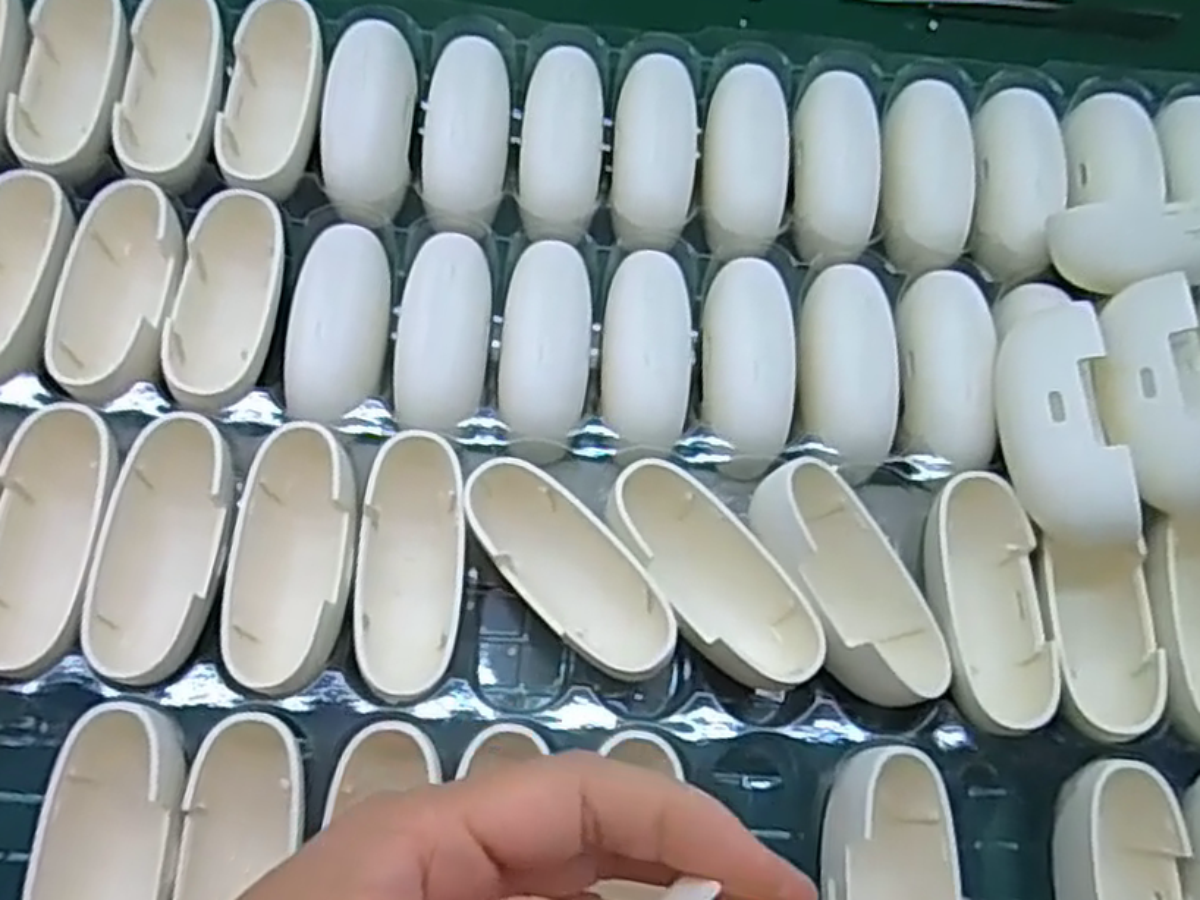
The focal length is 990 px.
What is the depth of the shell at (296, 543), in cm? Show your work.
Edges: (311, 423), (269, 696)
Physical size ≈ 7.4 cm
Apparent size = √((311 − 269)² + (696 − 423)²) = 276 px
Distance from the camera = focal length × physical size ÷ apparent size = 990 × 7.4 ÷ 276 = 26.5 cm
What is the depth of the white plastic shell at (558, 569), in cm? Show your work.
Edges: (472, 471), (666, 664)
Physical size ≈ 7.4 cm
Apparent size = √((666 − 472)² + (664 − 471)²) = 274 px
Distance from the camera = focal length × physical size ÷ apparent size = 990 × 7.4 ÷ 274 = 26.7 cm
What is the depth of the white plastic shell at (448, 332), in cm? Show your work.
Edges: (456, 233), (430, 430)
Physical size ≈ 5.8 cm
Apparent size = √((456 − 430)² + (430 − 233)²) = 199 px
Distance from the camera = focal length × physical size ÷ apparent size = 990 × 5.8 ÷ 199 = 28.9 cm
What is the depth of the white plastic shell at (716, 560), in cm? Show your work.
Edges: (622, 470), (804, 683)
Physical size ≈ 7.4 cm
Apparent size = √((804 − 622)² + (683 − 470)²) = 280 px
Distance from the camera = focal length × physical size ÷ apparent size = 990 × 7.4 ÷ 280 = 26.2 cm
